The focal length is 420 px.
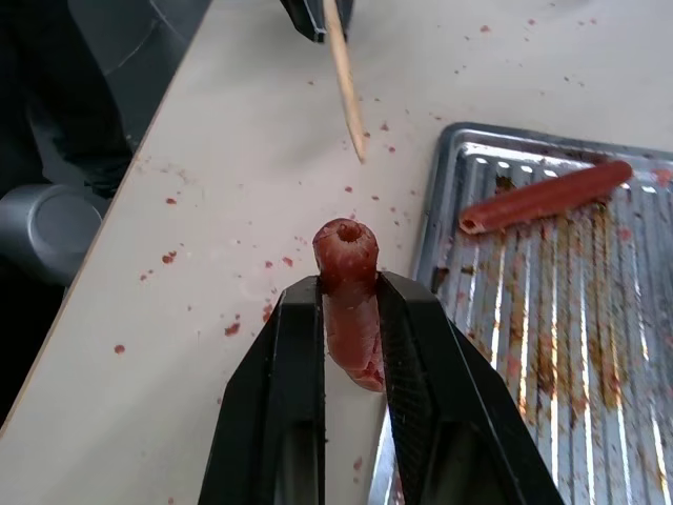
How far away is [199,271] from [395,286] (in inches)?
5.59

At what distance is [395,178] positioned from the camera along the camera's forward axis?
0.231 metres

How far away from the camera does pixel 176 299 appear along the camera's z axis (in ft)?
0.652

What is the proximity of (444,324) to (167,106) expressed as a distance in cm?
25.3

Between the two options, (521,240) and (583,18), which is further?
(583,18)

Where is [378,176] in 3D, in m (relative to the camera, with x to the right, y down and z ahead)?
(0.026, -0.042, 0.232)

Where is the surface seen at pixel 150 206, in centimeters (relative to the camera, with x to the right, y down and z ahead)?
(-9.9, -2.4, 22.6)

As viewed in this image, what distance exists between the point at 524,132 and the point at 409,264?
0.352 ft

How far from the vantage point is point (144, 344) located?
188mm

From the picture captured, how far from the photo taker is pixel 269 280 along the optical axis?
20.3cm

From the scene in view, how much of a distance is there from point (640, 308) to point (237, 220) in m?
0.200

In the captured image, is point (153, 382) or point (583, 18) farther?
point (583, 18)

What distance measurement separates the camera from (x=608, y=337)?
184 mm

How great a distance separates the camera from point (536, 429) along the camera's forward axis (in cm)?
16.7

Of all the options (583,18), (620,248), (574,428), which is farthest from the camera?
(583,18)

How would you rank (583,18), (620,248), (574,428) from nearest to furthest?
(574,428)
(620,248)
(583,18)

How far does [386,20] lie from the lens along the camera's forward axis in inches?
11.91

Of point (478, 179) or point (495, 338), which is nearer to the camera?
point (495, 338)

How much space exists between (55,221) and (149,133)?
0.553ft

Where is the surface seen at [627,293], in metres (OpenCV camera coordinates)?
(0.139, 0.020, 0.194)

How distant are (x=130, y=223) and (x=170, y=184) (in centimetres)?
3.1

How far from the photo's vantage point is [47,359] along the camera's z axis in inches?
7.25

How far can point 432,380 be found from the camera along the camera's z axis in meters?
0.062
